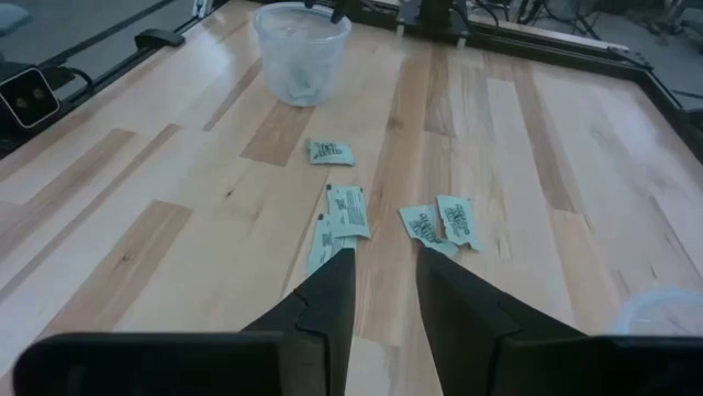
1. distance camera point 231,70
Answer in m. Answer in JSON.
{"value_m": 0.461}
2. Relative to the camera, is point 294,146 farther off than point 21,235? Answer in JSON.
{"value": true}
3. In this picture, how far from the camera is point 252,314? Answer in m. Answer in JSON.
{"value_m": 0.242}
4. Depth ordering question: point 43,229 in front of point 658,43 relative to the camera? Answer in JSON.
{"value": true}
